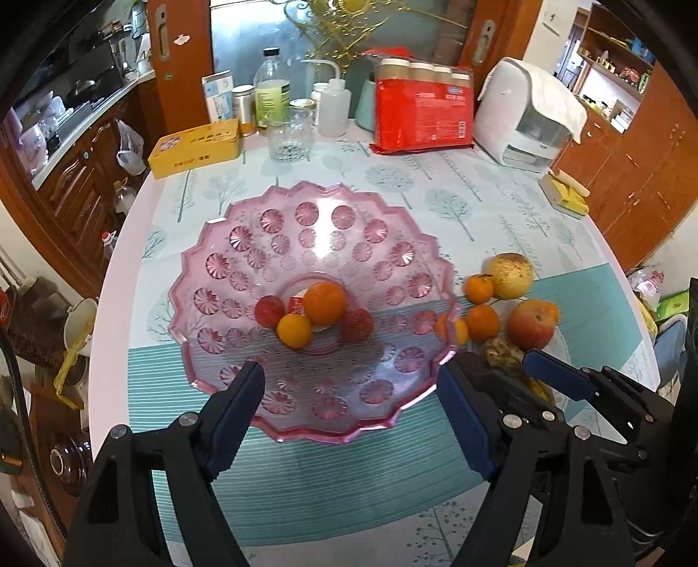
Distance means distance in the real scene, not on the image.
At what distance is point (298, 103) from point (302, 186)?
0.319 meters

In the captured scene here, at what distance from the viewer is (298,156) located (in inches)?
17.16

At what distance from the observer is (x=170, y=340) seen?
0.845ft

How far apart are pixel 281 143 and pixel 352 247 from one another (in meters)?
0.255

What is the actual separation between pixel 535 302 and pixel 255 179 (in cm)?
45.9

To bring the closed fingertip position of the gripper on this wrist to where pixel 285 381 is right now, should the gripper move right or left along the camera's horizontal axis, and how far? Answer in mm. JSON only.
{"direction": "left", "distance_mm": 56}

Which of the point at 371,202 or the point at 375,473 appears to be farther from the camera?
the point at 371,202

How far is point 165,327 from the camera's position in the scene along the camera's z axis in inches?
10.39

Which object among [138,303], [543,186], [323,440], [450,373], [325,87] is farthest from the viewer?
[543,186]

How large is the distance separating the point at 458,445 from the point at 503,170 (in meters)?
0.633

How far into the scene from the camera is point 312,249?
0.322 meters

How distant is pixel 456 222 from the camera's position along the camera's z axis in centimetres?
40.8

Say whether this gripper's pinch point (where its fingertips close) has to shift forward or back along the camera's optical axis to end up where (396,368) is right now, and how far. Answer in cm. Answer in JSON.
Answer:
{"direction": "forward", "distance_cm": 10.6}

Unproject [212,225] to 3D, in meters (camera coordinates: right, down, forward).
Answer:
(-0.147, -0.076, 0.260)

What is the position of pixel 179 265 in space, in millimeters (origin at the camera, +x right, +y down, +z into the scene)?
(-225, -41, 307)

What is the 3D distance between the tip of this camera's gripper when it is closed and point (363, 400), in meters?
0.097

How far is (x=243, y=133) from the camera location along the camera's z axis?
47.2cm

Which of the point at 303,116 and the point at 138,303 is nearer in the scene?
the point at 138,303

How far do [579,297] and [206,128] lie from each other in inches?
31.61

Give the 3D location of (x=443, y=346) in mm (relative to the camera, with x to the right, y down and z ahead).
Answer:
(84, 44, 224)

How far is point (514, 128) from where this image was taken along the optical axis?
0.447 m

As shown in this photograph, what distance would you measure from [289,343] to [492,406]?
205 millimetres

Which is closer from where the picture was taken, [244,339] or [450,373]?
[450,373]

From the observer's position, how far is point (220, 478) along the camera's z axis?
0.197 metres

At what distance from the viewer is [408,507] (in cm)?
20.3

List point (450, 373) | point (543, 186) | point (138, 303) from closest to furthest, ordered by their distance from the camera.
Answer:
point (450, 373) → point (138, 303) → point (543, 186)

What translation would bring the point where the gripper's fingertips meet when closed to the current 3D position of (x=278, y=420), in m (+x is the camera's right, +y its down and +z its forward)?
(-0.052, 0.059, 0.053)
